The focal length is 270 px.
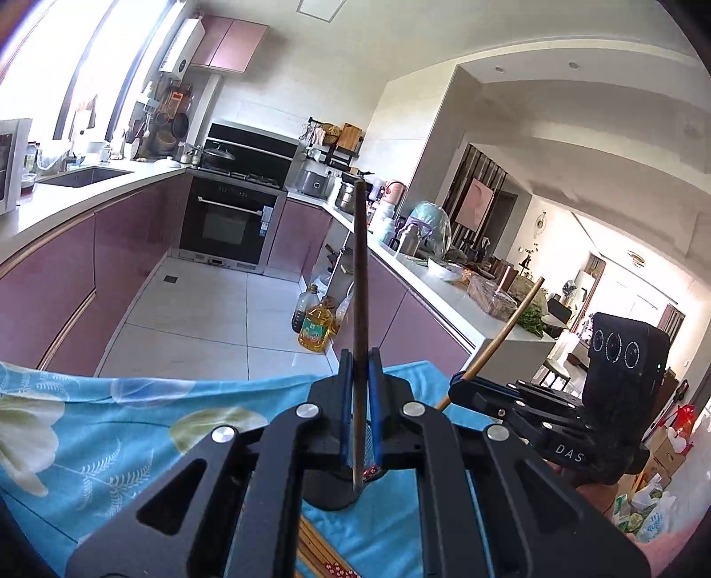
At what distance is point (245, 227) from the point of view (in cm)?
213.7

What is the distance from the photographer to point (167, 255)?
1.953 m

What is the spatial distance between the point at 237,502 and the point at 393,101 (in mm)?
2828

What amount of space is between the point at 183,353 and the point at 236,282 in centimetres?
96.6

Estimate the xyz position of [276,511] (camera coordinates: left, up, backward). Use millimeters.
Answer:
(18, -48, -42)

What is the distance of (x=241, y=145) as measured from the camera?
2.124m

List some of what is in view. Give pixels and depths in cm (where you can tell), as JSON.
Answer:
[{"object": "black cup", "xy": [331, 491], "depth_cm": 24.6}, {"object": "dark brown chopstick", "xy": [360, 285]}]

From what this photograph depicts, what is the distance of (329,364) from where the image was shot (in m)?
1.662

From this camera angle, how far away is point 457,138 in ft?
5.517

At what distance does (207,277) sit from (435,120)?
2.081 meters

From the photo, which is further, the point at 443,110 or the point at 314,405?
the point at 443,110

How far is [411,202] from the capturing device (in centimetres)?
181.5

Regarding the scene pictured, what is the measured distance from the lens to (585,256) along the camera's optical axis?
449.0 centimetres

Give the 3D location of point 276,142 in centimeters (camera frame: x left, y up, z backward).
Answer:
(77.6, 137.3, -226.8)

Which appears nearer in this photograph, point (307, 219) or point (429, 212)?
point (429, 212)

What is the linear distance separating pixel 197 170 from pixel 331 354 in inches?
68.77

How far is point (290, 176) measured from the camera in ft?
8.180

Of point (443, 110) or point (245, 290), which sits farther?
point (245, 290)
